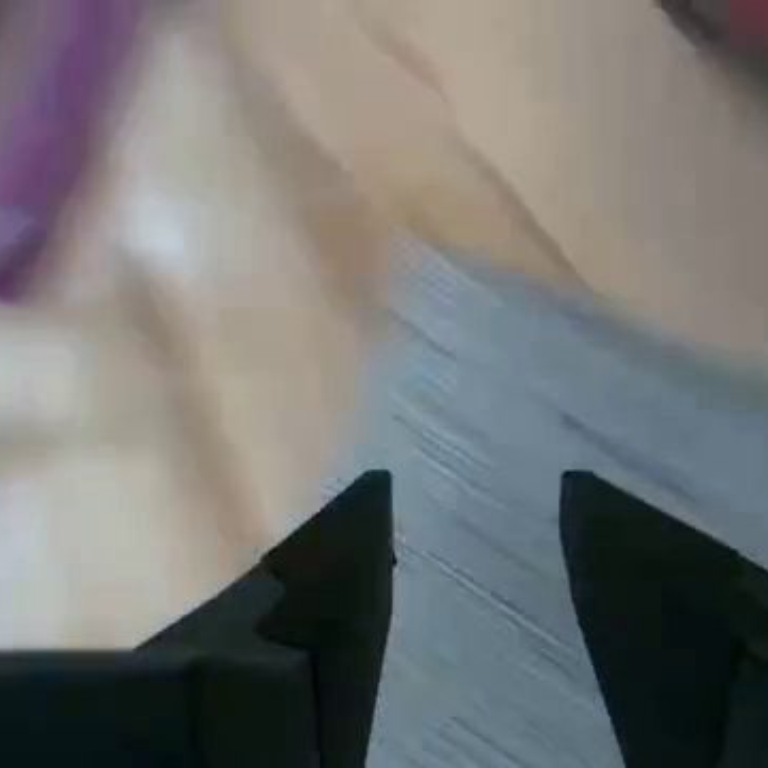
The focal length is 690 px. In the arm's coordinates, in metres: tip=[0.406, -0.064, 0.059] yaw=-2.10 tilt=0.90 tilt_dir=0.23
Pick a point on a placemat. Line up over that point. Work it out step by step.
Placemat: at (764, 532)
Going straight down, the gripper lands at: (645, 519)
Offset right in the image ≈ 0.024 m
Offset up in the image ≈ -0.003 m
Image right, in the arm's axes = (cos(yaw), sin(yaw)) = (cos(-2.10), sin(-2.10)) = (-0.505, -0.863)
Image up, in the arm's axes = (-sin(yaw), cos(yaw)) = (0.863, -0.505)
Move = offset right × image right + offset up × image up = 0.024 × (-0.505, -0.863) + (-0.003) × (0.863, -0.505) = (-0.015, -0.019) m
New position = tip + move = (0.406, -0.064) + (-0.015, -0.019) = (0.391, -0.083) m
Length of the move = √((-0.015)² + (-0.019)²) = 0.024 m
Lined up already (within 0.02 m)? 0.024 ≥ 0.02, so no
